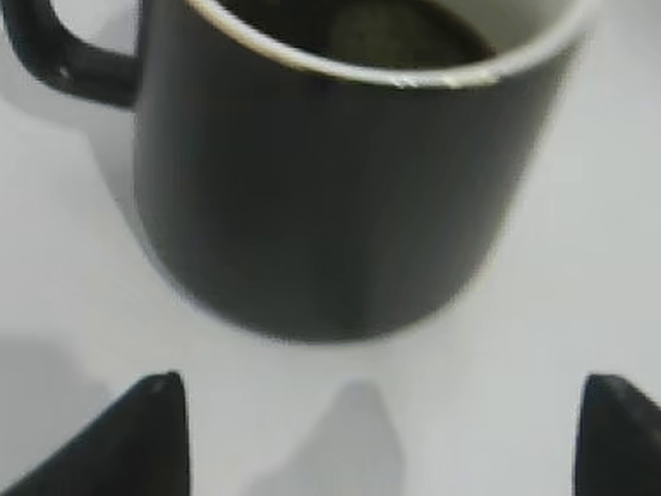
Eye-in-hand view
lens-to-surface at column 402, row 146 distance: 13.8 centimeters
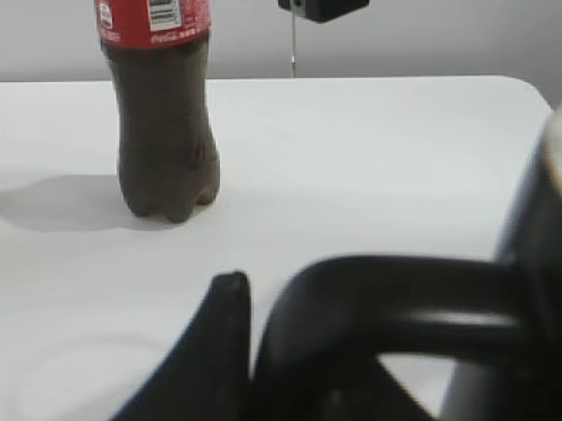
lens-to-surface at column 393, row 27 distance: 60.8 centimeters
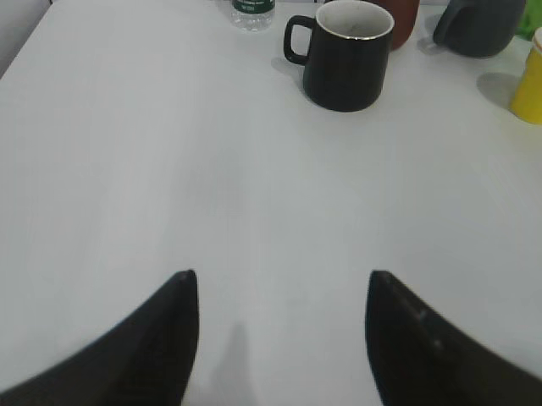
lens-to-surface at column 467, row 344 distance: 8.0 centimeters
